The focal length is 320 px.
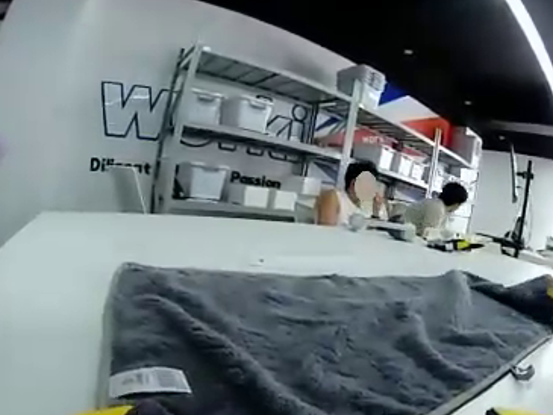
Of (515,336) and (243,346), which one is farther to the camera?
(515,336)

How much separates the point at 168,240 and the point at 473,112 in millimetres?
5298

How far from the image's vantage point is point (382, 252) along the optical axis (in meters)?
0.89

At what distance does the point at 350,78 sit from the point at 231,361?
323.4 cm

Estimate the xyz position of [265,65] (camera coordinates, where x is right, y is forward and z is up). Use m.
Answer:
(-0.116, 2.377, 1.132)

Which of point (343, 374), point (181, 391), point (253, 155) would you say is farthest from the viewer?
point (253, 155)

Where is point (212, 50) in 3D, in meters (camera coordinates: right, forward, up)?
(-0.486, 2.094, 1.144)

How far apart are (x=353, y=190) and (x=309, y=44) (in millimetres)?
1962

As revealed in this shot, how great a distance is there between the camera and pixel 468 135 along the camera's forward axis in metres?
4.69

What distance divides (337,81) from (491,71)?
195.8cm

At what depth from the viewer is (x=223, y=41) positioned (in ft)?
8.81

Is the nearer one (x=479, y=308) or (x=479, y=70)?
(x=479, y=308)

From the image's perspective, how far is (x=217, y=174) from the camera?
2411mm

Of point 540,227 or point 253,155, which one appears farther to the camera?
point 540,227

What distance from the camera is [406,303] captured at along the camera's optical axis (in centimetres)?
36.1

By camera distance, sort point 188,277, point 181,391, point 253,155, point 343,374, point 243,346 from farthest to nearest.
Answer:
point 253,155, point 188,277, point 243,346, point 343,374, point 181,391

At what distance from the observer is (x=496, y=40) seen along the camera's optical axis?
7.809ft

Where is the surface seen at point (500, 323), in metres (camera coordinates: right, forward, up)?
(0.308, 0.340, -0.150)

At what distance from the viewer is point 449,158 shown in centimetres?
429.8

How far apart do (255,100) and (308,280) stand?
2.00 metres

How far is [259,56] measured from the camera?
2891 mm

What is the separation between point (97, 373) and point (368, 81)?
10.512 ft

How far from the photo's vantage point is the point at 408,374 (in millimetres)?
207
